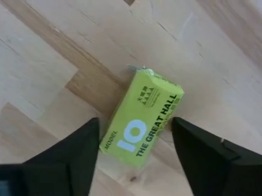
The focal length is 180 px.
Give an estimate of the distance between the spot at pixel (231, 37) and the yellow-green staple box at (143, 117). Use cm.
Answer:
6.5cm
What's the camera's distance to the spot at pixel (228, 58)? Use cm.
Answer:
10.2cm
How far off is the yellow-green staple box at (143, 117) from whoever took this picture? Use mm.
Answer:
92mm
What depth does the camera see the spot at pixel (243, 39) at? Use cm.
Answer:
9.9cm
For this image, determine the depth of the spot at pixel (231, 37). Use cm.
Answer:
9.8cm
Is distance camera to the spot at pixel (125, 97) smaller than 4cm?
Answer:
no
